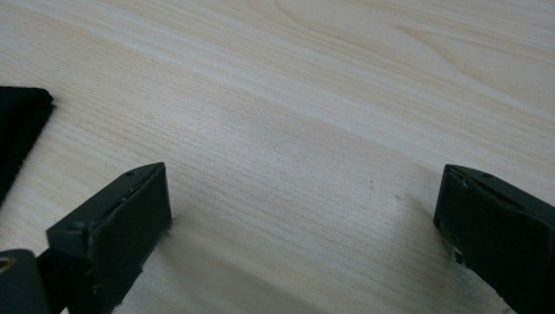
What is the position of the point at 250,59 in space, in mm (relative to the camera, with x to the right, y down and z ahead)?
(-12, -46, 132)

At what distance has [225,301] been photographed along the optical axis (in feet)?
0.288

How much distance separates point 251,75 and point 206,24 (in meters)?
0.042

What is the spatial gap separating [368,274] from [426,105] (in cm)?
7.5

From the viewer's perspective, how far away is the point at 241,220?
99 millimetres

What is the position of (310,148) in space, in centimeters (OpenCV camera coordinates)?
(1.4, -0.4, 11.2)

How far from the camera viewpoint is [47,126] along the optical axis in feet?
0.379

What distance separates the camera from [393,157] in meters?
0.110

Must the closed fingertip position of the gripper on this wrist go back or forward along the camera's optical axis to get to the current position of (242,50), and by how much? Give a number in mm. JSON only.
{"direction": "forward", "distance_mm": 22}

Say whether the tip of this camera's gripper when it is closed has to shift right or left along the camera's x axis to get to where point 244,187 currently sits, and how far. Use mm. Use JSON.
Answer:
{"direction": "left", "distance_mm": 21}

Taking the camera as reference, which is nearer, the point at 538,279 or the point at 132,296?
the point at 538,279

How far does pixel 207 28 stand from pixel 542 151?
0.156m

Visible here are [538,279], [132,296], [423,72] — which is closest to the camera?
[538,279]

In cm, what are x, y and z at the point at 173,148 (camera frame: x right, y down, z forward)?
(-4.0, -0.4, 11.1)

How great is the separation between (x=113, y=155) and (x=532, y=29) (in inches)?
8.07

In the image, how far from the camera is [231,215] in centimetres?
10.0

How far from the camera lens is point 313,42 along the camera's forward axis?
0.137 m

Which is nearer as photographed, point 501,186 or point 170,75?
point 501,186

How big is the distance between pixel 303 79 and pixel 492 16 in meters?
0.109

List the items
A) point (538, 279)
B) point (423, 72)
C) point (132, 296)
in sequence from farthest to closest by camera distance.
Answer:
point (423, 72)
point (132, 296)
point (538, 279)

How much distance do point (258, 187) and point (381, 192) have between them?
45 mm

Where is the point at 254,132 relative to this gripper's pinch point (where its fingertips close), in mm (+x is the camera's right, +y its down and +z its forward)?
(-18, -18, 2)

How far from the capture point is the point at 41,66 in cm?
13.0

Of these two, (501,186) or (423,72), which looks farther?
(423,72)

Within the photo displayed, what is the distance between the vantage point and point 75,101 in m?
0.121

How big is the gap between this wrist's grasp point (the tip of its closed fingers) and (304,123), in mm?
23

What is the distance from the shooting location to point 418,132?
11.5cm
